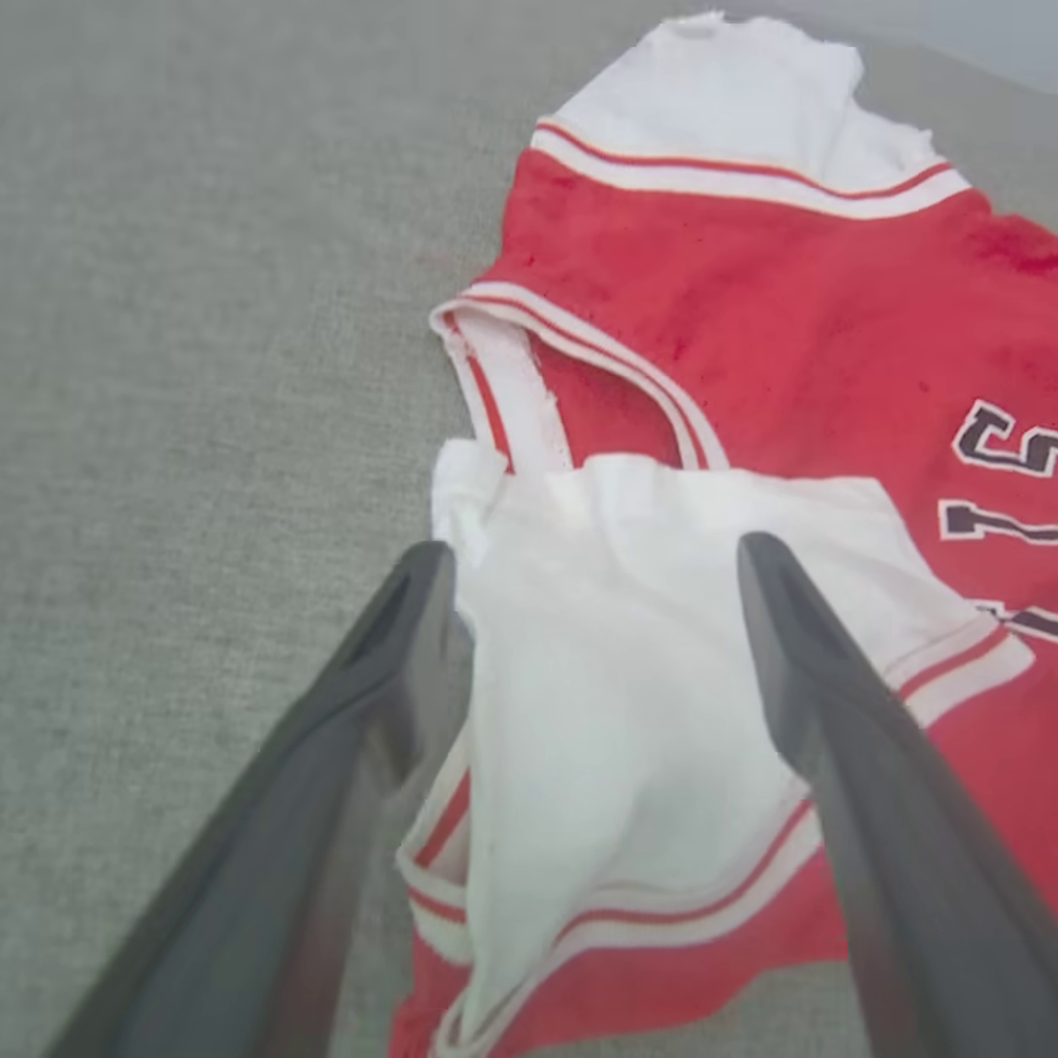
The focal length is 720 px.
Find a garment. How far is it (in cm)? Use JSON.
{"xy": [626, 839], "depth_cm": 13.2}
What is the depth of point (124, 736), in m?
0.148
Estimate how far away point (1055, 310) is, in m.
0.265
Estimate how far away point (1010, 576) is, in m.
0.205
